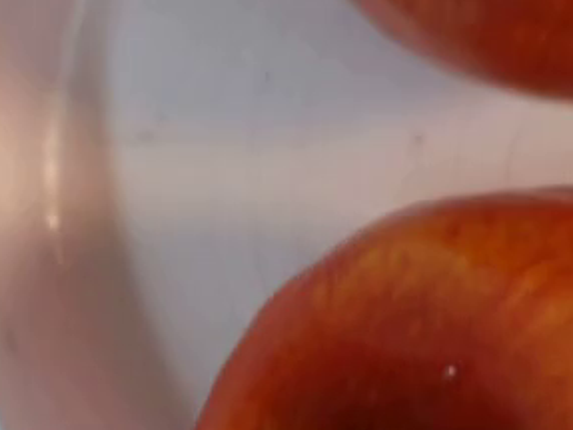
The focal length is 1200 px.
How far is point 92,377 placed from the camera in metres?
0.182

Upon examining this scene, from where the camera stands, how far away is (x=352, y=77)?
178mm

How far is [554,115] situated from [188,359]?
0.064 meters

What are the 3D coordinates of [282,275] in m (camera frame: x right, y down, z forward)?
(-0.001, 0.009, 0.181)

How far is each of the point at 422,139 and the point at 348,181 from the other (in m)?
0.012

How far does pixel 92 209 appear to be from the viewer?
0.183 metres

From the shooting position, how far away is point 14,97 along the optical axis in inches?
7.06

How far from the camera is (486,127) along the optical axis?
176mm

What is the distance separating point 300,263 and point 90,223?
0.033 m

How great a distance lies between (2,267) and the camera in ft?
0.585

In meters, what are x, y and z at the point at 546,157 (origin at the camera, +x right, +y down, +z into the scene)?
(0.036, -0.008, 0.175)

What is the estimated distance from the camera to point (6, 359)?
178 millimetres

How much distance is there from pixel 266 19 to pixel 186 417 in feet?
0.201

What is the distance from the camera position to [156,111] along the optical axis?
0.182 metres

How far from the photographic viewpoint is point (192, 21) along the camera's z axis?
0.181 meters

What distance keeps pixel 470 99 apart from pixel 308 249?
0.031 metres

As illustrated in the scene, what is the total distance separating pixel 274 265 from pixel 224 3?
39mm

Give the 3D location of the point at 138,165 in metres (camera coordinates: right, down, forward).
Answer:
(-0.022, -0.008, 0.183)
